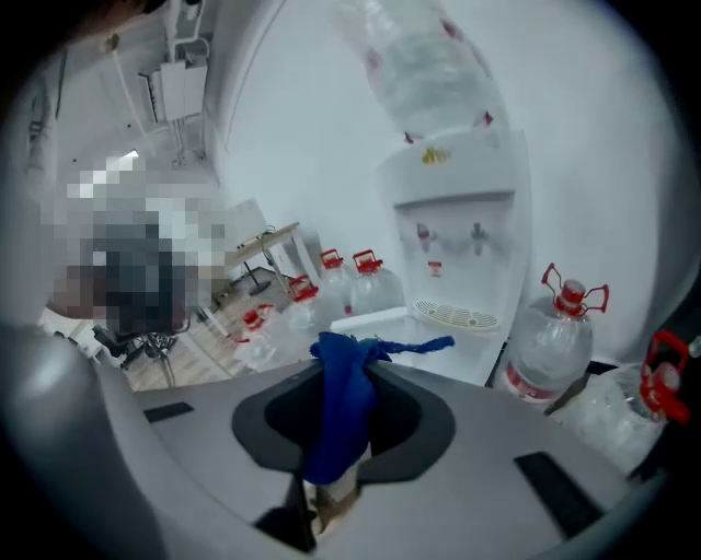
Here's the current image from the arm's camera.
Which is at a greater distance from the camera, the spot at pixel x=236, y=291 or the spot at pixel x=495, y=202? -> spot at pixel x=236, y=291
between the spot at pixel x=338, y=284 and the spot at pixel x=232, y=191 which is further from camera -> spot at pixel x=232, y=191
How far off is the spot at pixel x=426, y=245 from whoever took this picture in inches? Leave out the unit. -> 15.1
